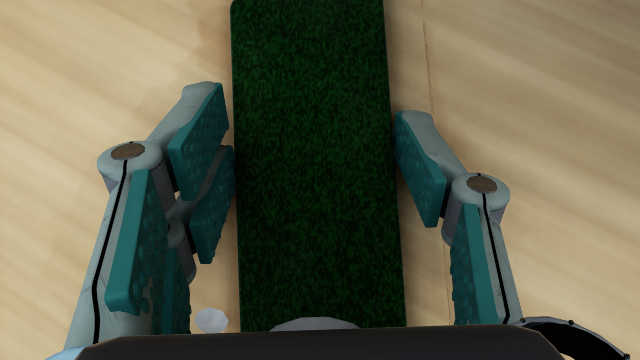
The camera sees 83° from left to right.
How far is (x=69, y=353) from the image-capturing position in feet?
0.15

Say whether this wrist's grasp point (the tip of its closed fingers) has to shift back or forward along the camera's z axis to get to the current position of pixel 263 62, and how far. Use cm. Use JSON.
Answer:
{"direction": "forward", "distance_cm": 1.9}

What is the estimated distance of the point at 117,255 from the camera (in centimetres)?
6.2

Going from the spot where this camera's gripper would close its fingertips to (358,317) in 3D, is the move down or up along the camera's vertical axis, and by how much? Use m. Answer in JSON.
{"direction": "down", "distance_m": 0.061}

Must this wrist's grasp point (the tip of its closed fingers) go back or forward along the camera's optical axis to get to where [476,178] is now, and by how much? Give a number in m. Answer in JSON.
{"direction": "back", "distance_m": 0.032}

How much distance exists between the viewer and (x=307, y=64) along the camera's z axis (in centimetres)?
14.9

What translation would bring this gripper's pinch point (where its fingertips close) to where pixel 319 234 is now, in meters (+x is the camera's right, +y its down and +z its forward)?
(0.002, 0.031, 0.010)

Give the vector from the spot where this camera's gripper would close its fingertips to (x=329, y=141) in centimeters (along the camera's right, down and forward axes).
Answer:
(0.6, -0.6, 1.3)

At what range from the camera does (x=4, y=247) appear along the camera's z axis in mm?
166

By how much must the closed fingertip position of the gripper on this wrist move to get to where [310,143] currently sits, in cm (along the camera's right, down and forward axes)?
(-0.1, -0.5, 1.4)

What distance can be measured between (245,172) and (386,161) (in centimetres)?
5.7

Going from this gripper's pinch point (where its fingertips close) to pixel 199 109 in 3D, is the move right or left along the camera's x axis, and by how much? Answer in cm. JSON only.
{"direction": "left", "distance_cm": 3.5}

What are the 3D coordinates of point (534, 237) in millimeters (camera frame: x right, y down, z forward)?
(84, 23, 144)

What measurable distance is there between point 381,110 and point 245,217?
69 millimetres

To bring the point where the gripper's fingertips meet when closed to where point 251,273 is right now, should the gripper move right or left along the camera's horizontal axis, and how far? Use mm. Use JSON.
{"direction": "left", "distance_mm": 25}

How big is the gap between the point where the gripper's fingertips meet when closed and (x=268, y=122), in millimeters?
28

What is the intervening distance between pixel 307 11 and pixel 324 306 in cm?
11.9

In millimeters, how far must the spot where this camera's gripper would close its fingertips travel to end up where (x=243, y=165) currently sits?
33

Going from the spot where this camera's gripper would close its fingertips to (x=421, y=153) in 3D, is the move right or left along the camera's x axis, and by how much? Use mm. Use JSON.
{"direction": "right", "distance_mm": 34}

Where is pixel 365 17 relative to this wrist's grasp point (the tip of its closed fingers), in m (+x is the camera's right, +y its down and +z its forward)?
(0.021, -0.057, 0.016)
